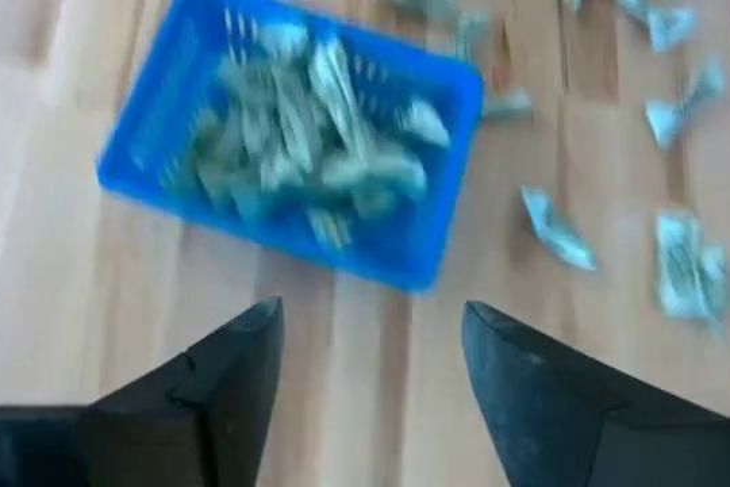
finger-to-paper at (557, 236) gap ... 18 centimeters
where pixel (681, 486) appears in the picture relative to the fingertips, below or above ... below
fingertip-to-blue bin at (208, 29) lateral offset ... 8 centimeters to the left
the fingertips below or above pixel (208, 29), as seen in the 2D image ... below
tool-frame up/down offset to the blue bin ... 8 centimeters up
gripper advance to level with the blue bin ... 15 centimeters
